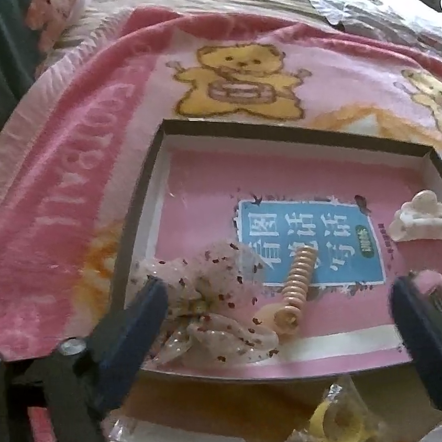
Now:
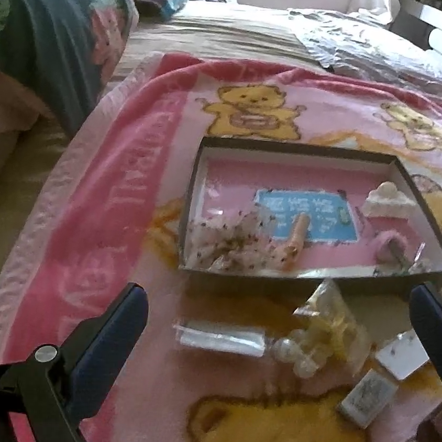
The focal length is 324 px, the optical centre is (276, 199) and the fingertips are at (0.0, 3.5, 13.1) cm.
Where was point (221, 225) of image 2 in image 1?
[177, 280]
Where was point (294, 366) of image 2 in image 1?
out of view
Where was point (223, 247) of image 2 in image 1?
[180, 315]
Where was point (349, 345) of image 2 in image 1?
out of view
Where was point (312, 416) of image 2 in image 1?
out of view
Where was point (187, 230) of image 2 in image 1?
[129, 281]
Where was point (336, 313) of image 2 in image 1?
[351, 425]
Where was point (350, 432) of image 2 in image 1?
out of view
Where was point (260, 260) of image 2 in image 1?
[235, 345]
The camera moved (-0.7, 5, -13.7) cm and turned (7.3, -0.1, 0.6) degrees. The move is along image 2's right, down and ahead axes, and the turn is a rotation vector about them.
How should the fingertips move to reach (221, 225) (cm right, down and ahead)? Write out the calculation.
Same point in image 1: (177, 280)
Lens distortion: small
With the camera's turn undone = (177, 280) rotated by (-7.3, 0.1, -0.6) degrees = (175, 327)
Shift in y = 327 - 225 = 102 px
Pixels from centre = 327 - 199 = 128 px
Depth = (focal length × move down - pixels from centre × move ahead) / shift = (324 × 5 - 128 × (-13.7)) / 102 = (1620 - (-1753.6)) / 102 = 3373.6 / 102 = 33.1 cm
Right of the camera = (x - centre x) × depth / focal length = (221 - 276) × 33.1 / 324 = -5.6 cm
Down from the camera = (y - centre y) × depth / focal length = (225 - 199) × 33.1 / 324 = 2.7 cm
Offset = (right, down, depth) - fingertips = (-5.6, 2.7, 33.1) - (0.0, 3.5, 13.1) = (-5.6, -0.8, 20.0) cm
Would the fingertips close on that exact spot? no
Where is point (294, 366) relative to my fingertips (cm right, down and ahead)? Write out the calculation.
Same point in image 1: out of view, so can't triangulate
Depth by eye ≈ 24.5 cm
Right of the camera ≈ 1.5 cm
Down from the camera ≈ 14.0 cm
Offset = (right, down, depth) - fingertips = (1.5, 14.0, 24.5) - (0.0, 3.5, 13.1) = (1.5, 10.5, 11.4) cm
Would the fingertips close on that exact spot? no
